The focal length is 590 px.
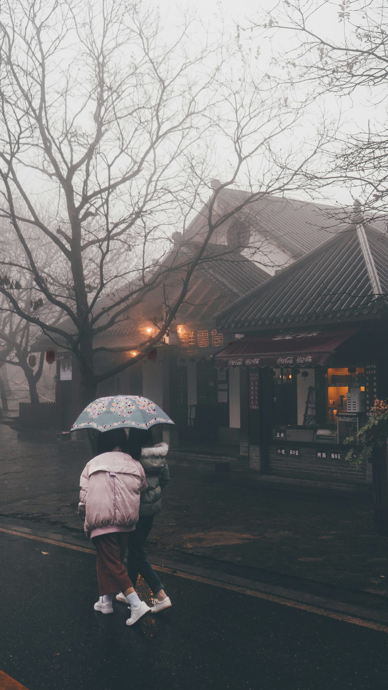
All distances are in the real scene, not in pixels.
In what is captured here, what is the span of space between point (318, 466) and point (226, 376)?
6449mm

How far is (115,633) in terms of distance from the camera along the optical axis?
508cm

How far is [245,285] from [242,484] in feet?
19.4

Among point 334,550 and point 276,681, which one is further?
point 334,550

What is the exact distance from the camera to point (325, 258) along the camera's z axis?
13.9 meters

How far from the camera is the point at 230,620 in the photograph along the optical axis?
538cm

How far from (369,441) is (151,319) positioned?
5467mm

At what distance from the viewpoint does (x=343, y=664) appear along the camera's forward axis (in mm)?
4496

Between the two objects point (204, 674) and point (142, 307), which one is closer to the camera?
point (204, 674)

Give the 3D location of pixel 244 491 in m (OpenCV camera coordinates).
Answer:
(1.04, 3.03, 12.26)

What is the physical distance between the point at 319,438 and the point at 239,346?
8.75ft

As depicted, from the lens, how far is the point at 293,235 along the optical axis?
61.9 ft

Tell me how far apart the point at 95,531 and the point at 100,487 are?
0.39m

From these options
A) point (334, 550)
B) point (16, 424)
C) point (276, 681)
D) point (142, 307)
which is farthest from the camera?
point (16, 424)

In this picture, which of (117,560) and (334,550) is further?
(334,550)

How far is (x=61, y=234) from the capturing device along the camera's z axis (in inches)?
452

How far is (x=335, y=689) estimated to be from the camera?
4109 millimetres

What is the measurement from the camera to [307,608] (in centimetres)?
574

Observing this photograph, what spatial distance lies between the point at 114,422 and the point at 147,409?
451mm

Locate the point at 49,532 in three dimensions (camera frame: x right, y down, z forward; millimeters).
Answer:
(-2185, 2832, 8914)

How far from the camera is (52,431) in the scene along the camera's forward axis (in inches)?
955

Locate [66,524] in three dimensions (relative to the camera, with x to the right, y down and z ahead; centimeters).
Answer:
(-203, 287, 945)

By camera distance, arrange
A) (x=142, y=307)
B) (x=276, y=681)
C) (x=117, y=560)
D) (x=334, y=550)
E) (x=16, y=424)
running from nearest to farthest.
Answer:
(x=276, y=681) < (x=117, y=560) < (x=334, y=550) < (x=142, y=307) < (x=16, y=424)
